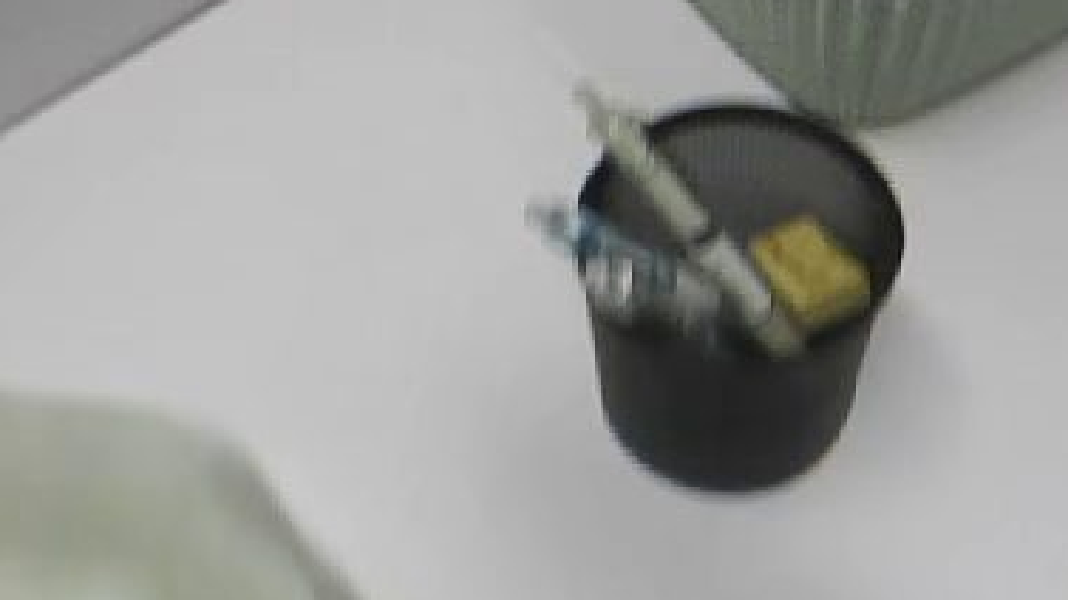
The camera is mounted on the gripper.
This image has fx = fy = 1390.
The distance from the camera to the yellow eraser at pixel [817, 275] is 36.4 cm.
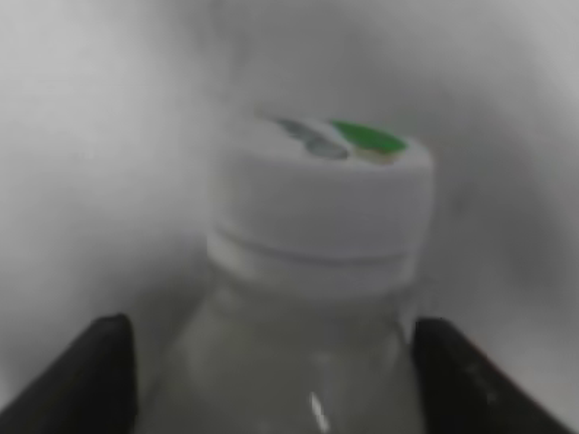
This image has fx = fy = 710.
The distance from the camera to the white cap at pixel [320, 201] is 12.1 cm.
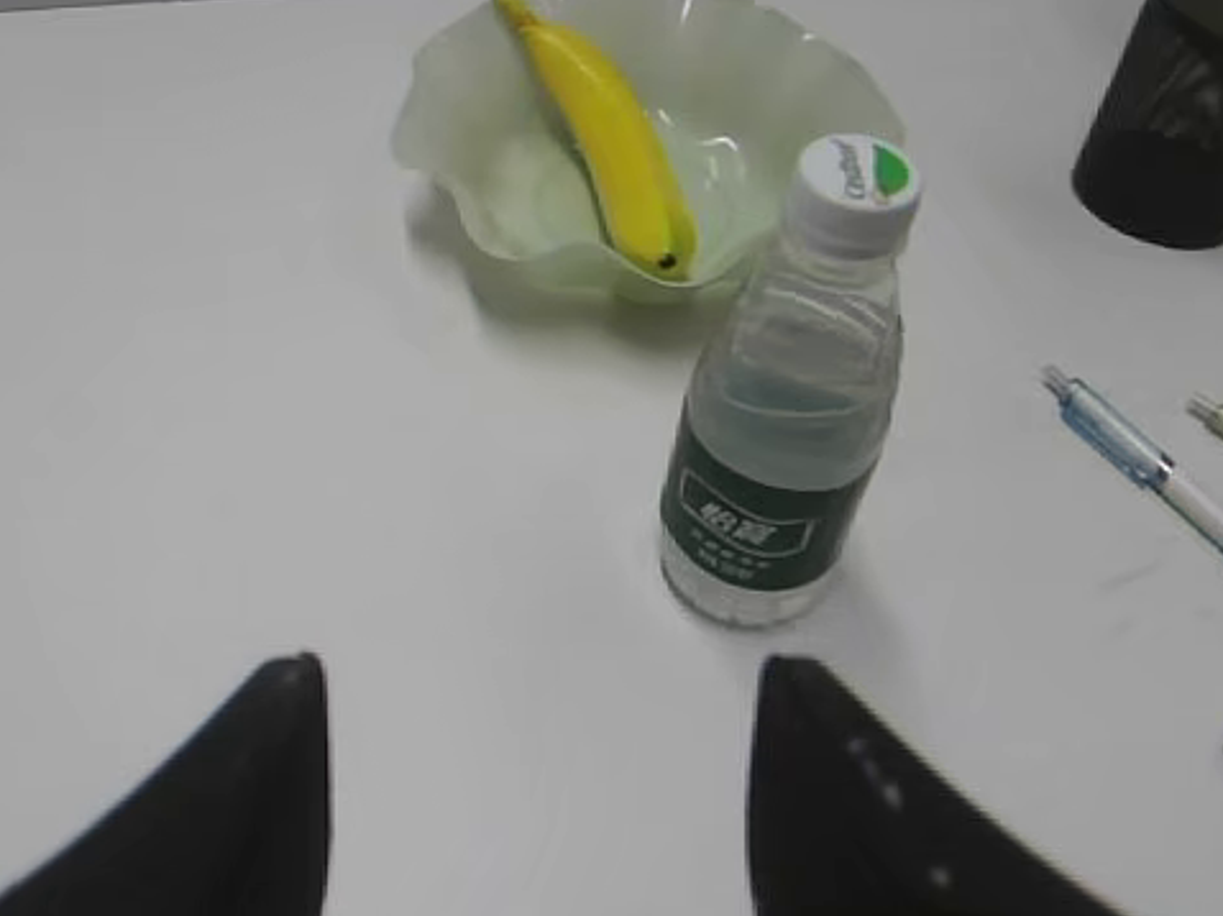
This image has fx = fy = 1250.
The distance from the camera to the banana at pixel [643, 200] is 49.6 cm.
